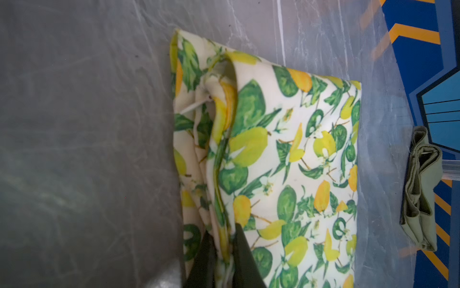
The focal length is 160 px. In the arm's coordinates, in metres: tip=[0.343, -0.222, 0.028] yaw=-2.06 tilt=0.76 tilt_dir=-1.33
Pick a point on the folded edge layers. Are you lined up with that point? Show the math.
Folded edge layers: at (225, 174)
Going straight down, the gripper lands at: (214, 224)
Gap right in the image ≈ -0.008 m (as if seen from straight overhead; perspective puts the point's pixel right of the landing spot)
Gap up in the image ≈ 0.034 m
Image right, in the arm's axes = (cos(yaw), sin(yaw)) = (cos(-2.06), sin(-2.06)) = (-0.470, -0.883)
Image up, in the arm's axes = (-sin(yaw), cos(yaw)) = (0.883, -0.470)
Move = gap right · image right + gap up · image up = -0.008 · (-0.470, -0.883) + 0.034 · (0.883, -0.470) = (0.034, -0.009) m
Goal = tip + move = (0.343, -0.222) + (0.034, -0.009) = (0.377, -0.231) m
Length of the move = √(0.034² + (-0.009)²) = 0.035 m
Lined up (within 0.02 m)? 0.035 ≥ 0.02, so no
